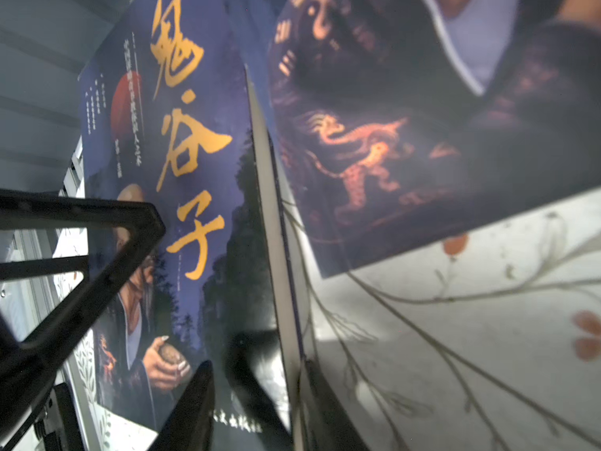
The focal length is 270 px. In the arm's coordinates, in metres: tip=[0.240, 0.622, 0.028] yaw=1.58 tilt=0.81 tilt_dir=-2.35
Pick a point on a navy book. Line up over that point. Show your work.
Navy book: pixel (188, 177)
Where the gripper would land: (262, 378)
Gap right in the picture ≈ -0.029 m
Gap up in the picture ≈ 0.070 m
Picture right, in the arm's axes = (cos(yaw), sin(yaw)) = (cos(1.58), sin(1.58)) = (-0.009, 1.000)
Picture up, in the arm's axes = (-sin(yaw), cos(yaw)) = (-1.000, -0.009)
Move = gap right * picture right + gap up * picture up = -0.029 * (-0.009, 1.000) + 0.070 * (-1.000, -0.009) = (-0.070, -0.030) m
New position = tip + move = (0.240, 0.622) + (-0.070, -0.030) = (0.170, 0.592) m
Length of the move = sqrt((-0.070)^2 + (-0.030)^2) = 0.076 m
Lined up before moving (within 0.02 m)? 0.076 >= 0.02, so no
